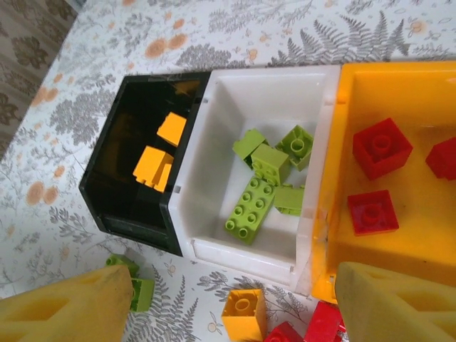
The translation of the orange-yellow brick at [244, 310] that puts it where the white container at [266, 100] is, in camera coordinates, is 0.02 meters right, 0.19 meters up and 0.04 meters forward.
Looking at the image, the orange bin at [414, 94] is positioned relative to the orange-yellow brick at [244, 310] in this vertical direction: up.
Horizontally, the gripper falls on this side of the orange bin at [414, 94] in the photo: left
